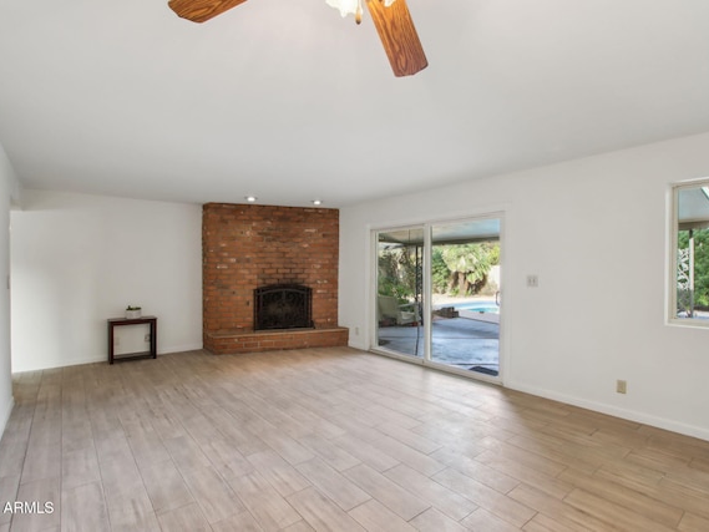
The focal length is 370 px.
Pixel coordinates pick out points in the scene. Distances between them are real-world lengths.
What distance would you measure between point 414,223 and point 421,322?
1.36 metres

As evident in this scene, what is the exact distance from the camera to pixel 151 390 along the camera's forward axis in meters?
3.92

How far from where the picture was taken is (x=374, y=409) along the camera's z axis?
3.35 m

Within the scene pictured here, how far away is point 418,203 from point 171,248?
3776 mm

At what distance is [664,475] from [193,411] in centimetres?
353

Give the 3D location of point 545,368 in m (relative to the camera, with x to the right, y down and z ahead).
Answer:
(1.89, 1.01, 3.60)

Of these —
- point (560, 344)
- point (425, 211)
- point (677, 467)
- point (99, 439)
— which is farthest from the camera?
point (425, 211)

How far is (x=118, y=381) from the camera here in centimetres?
423

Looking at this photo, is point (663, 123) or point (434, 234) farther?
point (434, 234)

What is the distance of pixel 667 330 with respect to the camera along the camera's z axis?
2.86 metres

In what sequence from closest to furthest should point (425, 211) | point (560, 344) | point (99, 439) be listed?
point (99, 439) → point (560, 344) → point (425, 211)

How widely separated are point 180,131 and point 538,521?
330cm

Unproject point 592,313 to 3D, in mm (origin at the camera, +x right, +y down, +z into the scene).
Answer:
(2143, 425, 3268)

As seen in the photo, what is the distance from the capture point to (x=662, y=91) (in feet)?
6.69

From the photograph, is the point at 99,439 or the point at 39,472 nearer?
the point at 39,472

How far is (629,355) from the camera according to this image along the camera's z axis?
3.04 metres

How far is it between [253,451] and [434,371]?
2584mm

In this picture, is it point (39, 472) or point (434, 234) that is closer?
point (39, 472)

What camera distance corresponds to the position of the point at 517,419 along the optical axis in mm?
3094

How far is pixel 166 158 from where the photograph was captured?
342 centimetres

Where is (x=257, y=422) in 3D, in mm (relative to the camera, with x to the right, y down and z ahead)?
(-802, 1302, 3080)

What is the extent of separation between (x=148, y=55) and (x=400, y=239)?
4.00m

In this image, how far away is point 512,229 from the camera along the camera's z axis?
12.7 ft
